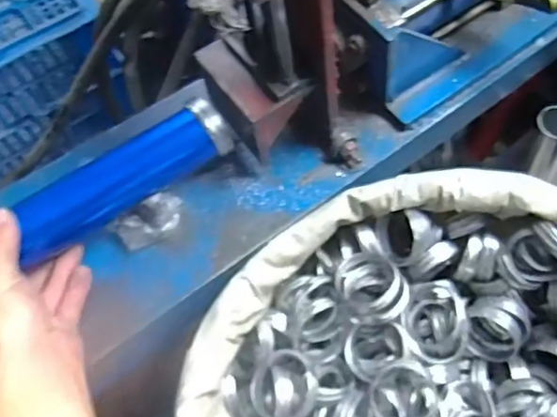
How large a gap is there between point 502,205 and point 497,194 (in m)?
0.010

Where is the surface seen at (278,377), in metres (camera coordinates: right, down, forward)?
(0.006, 0.141, 0.549)

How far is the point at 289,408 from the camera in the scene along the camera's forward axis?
21.20 inches

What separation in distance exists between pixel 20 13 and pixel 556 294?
0.782 m

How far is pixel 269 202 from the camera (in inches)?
22.04

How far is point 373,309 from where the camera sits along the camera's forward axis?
55.5 centimetres

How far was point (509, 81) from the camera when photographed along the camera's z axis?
0.674 metres

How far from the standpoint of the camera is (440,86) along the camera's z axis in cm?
58.0

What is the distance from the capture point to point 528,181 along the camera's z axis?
0.518 metres

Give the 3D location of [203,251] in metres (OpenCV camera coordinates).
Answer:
(-0.060, 0.033, 0.544)

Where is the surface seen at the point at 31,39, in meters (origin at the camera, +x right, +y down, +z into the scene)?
(-0.324, -0.233, 0.838)

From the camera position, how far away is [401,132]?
1.884 ft

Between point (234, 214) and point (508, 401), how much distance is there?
0.977ft

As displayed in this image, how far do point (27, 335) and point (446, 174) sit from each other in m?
0.352

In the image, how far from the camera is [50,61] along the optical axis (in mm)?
892

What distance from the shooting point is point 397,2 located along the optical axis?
54.0 cm

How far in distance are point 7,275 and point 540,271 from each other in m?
0.433

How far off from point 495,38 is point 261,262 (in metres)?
0.335
